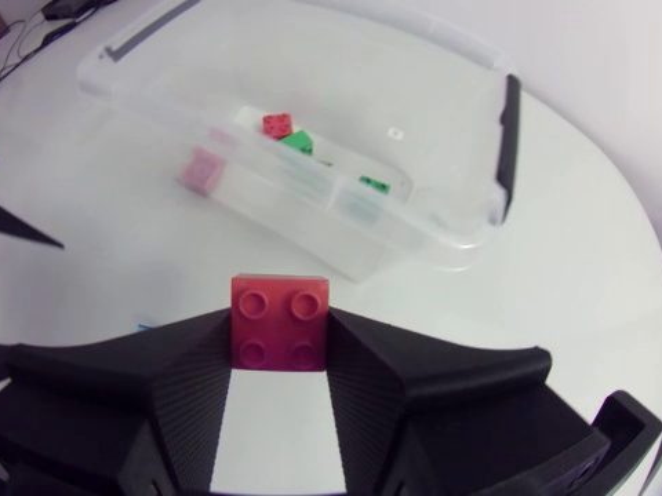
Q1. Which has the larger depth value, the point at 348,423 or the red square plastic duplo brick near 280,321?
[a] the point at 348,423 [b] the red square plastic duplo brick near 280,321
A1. [b]

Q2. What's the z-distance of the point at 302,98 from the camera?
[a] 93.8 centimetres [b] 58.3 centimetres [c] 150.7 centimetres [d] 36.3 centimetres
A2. [d]

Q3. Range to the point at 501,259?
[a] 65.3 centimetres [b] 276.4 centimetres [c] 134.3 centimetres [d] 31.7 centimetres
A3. [d]

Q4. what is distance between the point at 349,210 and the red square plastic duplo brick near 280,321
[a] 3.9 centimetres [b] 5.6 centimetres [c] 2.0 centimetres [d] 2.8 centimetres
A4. [b]

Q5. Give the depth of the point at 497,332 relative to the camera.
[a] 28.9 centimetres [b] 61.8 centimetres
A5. [a]

